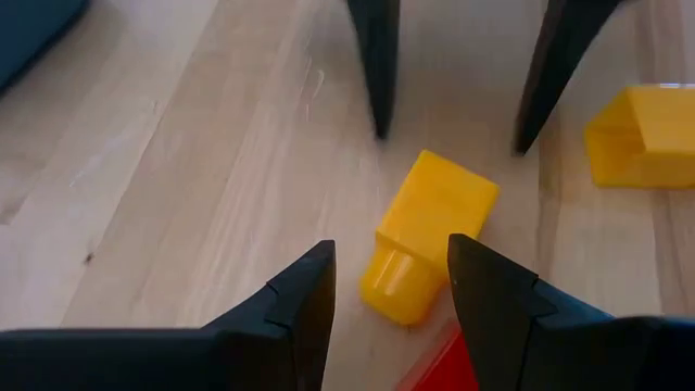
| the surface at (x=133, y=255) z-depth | 15.1 centimeters. |
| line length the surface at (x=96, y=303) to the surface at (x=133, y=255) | 2.3 centimeters. |
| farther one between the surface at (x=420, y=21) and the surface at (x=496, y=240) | The surface at (x=420, y=21). |
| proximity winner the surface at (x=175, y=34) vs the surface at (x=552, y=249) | The surface at (x=552, y=249). |
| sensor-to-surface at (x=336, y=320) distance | 13.8 centimeters. |
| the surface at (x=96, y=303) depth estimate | 14.4 centimeters. |
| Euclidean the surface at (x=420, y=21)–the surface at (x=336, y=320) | 16.5 centimeters. |
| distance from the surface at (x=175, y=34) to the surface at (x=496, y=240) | 20.4 centimeters. |
